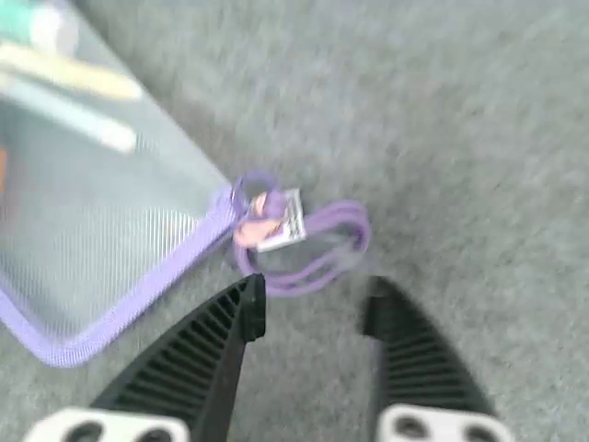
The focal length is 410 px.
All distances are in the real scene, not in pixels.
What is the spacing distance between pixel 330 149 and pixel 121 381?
19.6 cm

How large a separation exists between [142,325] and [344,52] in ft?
0.66

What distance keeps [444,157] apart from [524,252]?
81 millimetres

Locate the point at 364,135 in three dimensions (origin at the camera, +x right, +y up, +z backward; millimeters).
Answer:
(39, 54, -260)

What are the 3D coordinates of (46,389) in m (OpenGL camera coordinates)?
(-0.129, -0.084, -0.208)

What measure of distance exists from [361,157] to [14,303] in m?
0.20

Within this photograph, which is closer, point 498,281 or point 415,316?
point 415,316

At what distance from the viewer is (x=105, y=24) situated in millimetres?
237

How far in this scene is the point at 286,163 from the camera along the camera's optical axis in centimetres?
24.8

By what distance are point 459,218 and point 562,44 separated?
6.17 inches

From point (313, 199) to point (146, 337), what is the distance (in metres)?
0.12

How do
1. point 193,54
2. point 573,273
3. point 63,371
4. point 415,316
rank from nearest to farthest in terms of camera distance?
point 415,316, point 63,371, point 193,54, point 573,273

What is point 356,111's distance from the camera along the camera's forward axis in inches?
10.29

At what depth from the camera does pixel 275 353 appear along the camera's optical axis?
232mm

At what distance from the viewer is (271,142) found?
0.814 feet

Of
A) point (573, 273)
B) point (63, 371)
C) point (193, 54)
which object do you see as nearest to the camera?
point (63, 371)

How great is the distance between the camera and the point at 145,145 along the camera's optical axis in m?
0.23

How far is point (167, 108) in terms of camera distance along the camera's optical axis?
0.24m

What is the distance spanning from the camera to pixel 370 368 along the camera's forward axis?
24.1 centimetres

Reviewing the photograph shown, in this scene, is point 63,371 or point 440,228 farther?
point 440,228

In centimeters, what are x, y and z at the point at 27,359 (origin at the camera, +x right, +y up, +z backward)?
(-13.8, -6.9, -20.8)

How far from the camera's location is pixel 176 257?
0.620 feet
